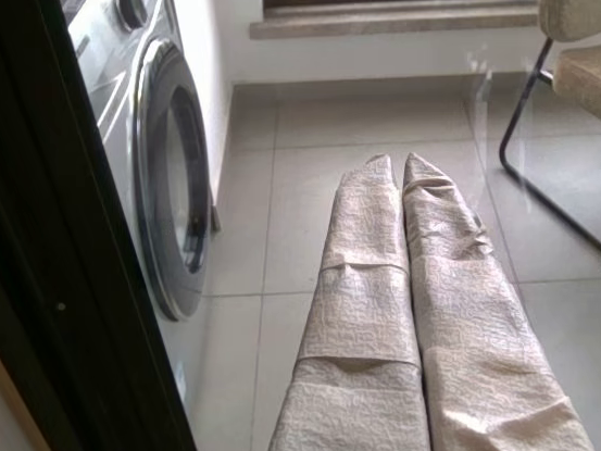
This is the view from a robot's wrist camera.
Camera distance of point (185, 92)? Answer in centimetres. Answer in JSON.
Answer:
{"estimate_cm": 130.6}
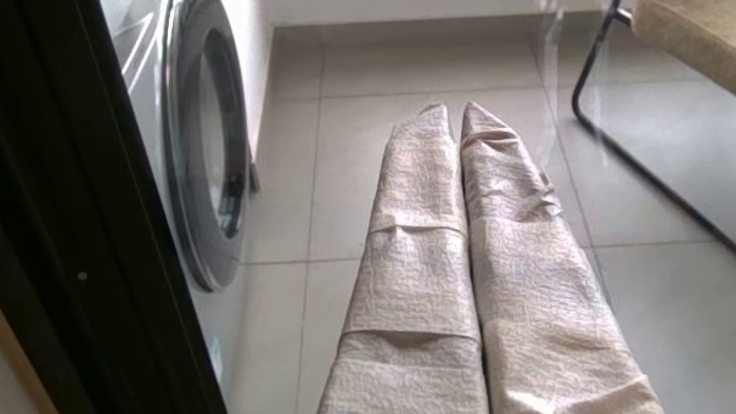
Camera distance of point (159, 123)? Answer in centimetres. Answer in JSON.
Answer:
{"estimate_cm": 99.9}
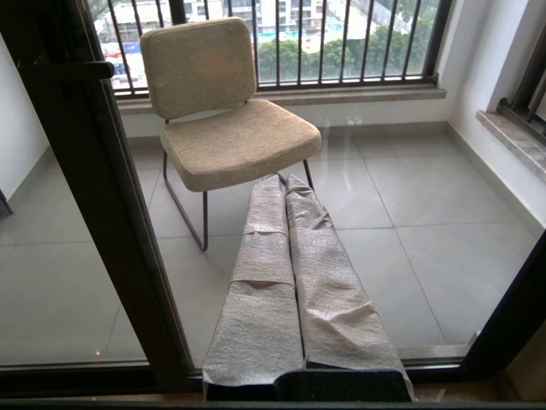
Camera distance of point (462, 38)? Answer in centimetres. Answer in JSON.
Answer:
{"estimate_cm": 205.5}
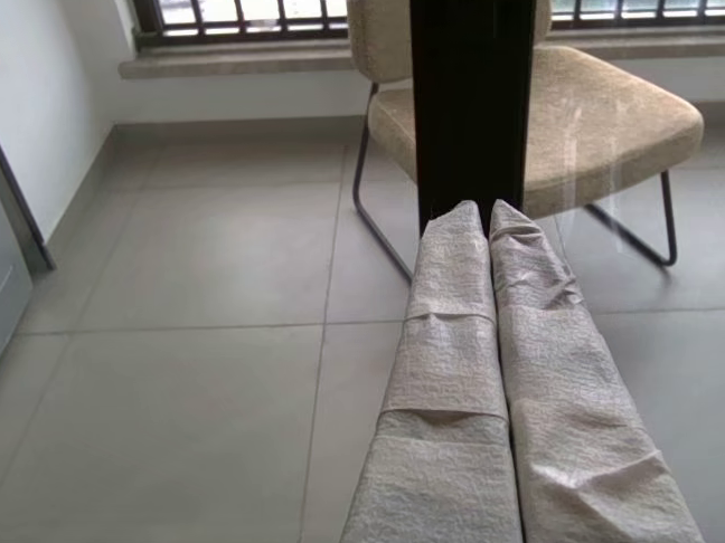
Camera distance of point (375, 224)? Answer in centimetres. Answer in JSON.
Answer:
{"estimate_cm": 194.1}
